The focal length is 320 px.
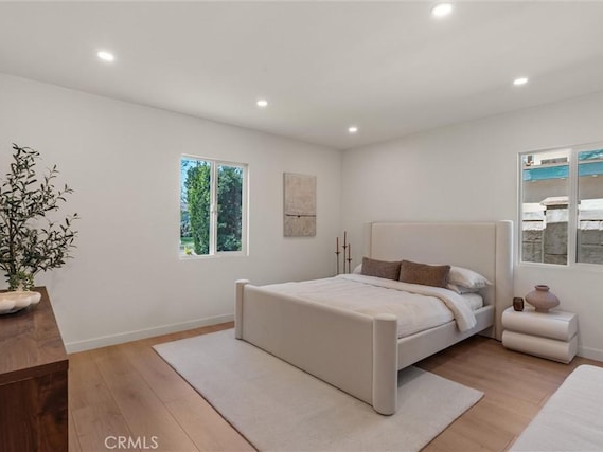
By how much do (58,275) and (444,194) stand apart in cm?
454

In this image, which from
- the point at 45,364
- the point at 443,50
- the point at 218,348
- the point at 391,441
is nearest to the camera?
the point at 45,364

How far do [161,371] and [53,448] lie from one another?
197 centimetres

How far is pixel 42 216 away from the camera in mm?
2991

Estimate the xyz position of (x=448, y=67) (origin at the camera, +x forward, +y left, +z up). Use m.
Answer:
(2.68, -1.23, 1.33)

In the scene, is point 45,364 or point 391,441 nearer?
point 45,364

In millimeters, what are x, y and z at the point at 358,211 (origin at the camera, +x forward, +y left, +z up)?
(5428, -968, 251)

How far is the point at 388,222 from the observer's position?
487 centimetres

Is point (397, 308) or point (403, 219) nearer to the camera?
point (397, 308)

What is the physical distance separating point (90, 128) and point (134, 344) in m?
2.31

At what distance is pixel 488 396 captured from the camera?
2450 millimetres

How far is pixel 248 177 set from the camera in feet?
14.8

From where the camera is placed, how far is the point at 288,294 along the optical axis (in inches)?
123

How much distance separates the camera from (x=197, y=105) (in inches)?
141

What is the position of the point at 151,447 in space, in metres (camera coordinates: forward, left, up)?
(1.89, 0.89, -1.31)

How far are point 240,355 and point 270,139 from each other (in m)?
3.03

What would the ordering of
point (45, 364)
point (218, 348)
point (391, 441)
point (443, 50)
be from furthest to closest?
point (218, 348) → point (443, 50) → point (391, 441) → point (45, 364)

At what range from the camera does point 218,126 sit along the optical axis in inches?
166

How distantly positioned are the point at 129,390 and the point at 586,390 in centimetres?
288

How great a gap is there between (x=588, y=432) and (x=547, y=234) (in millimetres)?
3026

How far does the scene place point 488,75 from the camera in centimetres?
282

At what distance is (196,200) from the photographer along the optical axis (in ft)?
13.6
